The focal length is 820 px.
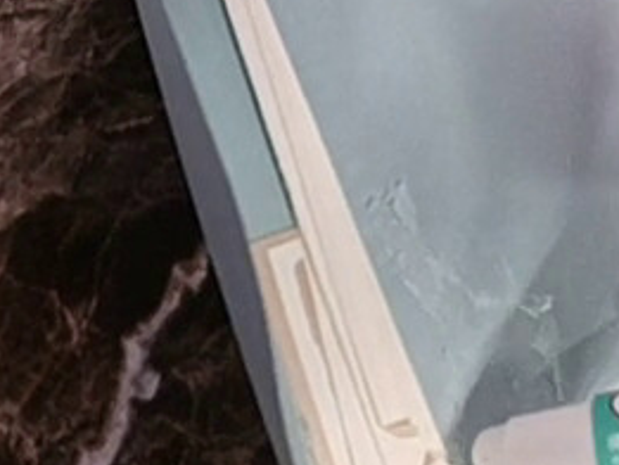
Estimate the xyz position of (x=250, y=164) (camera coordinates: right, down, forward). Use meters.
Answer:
(-0.009, -0.010, 0.123)

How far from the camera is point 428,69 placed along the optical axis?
13.8 cm

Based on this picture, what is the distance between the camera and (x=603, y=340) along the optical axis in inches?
6.10

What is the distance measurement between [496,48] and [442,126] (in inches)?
0.82

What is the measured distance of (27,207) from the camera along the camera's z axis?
0.109 metres

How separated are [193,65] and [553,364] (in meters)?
0.086

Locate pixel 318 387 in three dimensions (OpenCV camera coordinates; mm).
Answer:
(1, 24, 126)

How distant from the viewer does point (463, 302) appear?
140 millimetres

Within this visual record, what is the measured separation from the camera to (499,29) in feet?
0.480

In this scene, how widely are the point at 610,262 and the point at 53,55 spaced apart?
112 millimetres

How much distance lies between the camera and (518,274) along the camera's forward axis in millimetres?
145

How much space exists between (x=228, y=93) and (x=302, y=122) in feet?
0.042

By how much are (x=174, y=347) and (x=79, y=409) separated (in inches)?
0.66

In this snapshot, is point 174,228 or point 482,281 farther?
point 482,281

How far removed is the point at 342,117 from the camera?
0.130 metres

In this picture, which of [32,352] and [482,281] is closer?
[32,352]

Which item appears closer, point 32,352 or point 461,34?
point 32,352

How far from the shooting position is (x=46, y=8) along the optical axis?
4.37 inches

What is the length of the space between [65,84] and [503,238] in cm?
8.0

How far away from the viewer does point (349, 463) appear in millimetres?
127

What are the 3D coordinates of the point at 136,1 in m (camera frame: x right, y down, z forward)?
(-0.026, -0.034, 0.117)
